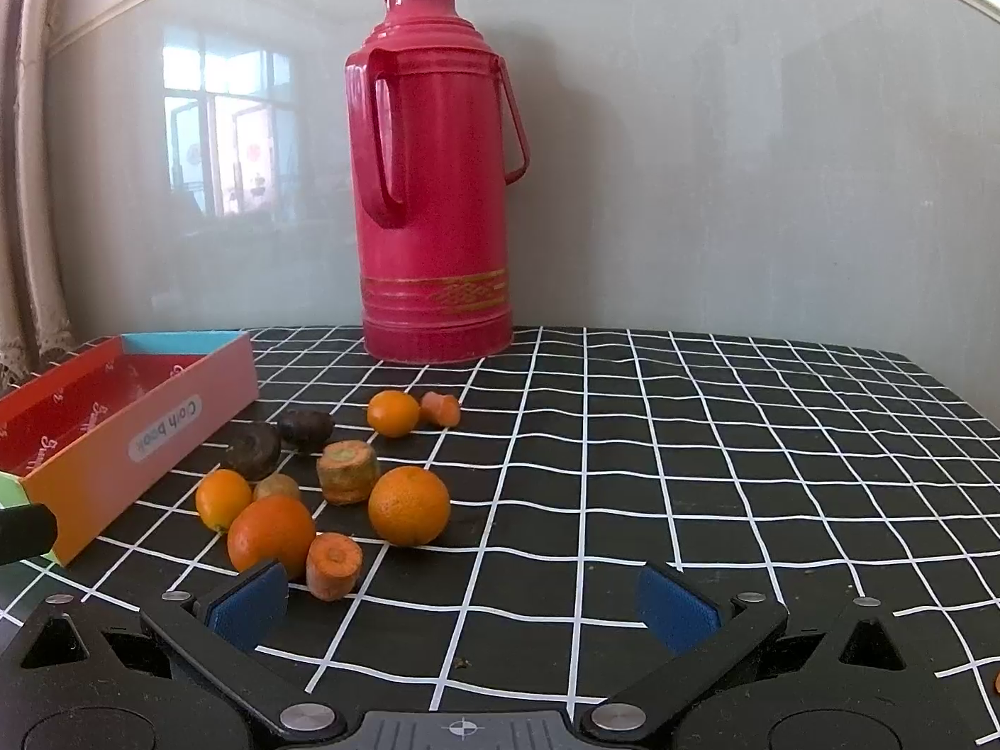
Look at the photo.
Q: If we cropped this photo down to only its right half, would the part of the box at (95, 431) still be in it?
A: no
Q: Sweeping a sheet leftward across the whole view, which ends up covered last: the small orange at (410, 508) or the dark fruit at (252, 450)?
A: the dark fruit
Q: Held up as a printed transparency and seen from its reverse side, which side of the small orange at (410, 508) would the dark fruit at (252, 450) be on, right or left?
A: right
